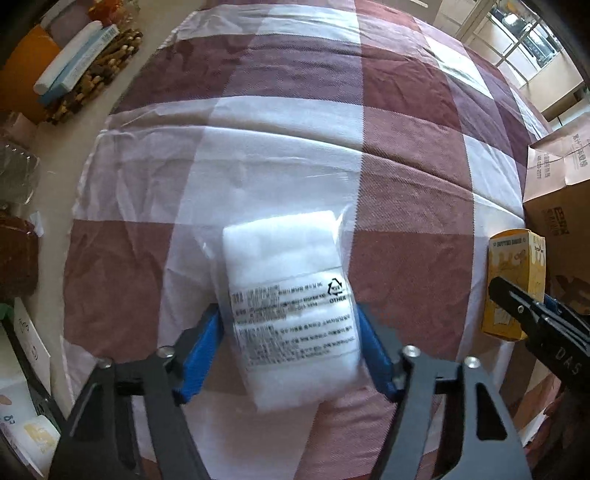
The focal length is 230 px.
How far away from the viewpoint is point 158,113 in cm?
13.4

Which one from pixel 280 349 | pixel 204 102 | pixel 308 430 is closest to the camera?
pixel 280 349

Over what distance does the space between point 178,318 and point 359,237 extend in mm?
119

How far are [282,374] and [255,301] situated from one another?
35 mm

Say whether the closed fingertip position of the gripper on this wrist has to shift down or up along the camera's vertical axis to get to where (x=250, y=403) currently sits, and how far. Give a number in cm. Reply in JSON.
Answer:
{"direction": "down", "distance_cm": 6.3}

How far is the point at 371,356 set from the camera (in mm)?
82

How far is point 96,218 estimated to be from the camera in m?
0.12

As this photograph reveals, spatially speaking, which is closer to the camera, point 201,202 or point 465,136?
point 201,202

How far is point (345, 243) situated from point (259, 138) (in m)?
0.09

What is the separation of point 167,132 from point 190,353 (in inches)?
5.75

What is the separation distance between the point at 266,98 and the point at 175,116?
0.07 metres

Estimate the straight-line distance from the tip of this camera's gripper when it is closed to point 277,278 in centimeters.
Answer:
3.8

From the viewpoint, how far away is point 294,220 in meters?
0.11

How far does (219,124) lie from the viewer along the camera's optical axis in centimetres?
13.5

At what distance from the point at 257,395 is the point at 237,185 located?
11.5 cm

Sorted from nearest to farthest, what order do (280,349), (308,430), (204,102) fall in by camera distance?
1. (280,349)
2. (308,430)
3. (204,102)

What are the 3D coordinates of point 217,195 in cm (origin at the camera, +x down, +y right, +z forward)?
(-3.1, -4.3, 12.9)

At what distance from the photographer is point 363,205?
134 millimetres

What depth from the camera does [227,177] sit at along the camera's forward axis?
0.430 ft

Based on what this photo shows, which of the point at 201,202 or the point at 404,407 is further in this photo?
the point at 201,202

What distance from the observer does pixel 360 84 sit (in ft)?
0.48

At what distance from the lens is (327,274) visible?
0.321 feet

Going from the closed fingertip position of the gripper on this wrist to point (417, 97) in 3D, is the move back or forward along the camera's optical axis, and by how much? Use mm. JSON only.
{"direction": "forward", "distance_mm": 19}

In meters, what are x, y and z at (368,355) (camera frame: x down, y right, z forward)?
(0.046, 0.034, 0.085)

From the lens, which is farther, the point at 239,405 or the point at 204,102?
the point at 204,102

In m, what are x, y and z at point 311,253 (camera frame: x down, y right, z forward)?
(0.003, 0.010, 0.102)

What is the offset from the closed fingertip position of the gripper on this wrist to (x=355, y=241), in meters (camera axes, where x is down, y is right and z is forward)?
(-0.038, 0.039, 0.000)
